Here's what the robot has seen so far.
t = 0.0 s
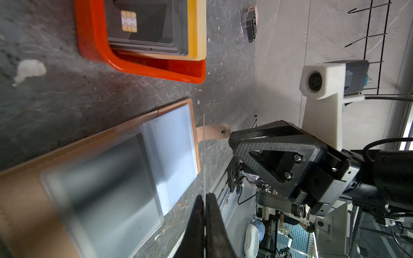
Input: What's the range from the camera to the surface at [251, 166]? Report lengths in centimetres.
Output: 16.1cm
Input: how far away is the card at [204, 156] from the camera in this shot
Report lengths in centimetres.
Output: 24.0cm
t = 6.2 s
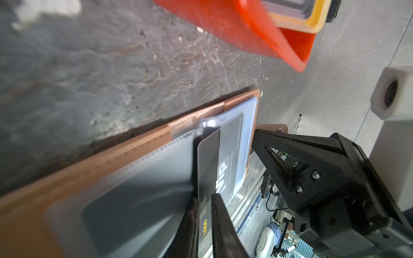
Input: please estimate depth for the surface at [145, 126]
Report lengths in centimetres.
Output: 6.1cm
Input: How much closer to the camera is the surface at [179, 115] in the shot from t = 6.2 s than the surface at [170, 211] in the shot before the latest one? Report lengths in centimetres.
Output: 9.7cm
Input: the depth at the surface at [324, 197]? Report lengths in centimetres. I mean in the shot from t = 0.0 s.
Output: 13.8cm
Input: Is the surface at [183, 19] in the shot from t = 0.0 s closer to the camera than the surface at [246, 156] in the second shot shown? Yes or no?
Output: yes
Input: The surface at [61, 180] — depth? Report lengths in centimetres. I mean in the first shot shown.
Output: 7.8cm
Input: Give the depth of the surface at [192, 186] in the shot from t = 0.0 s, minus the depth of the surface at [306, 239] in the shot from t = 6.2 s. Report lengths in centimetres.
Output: 8.9cm
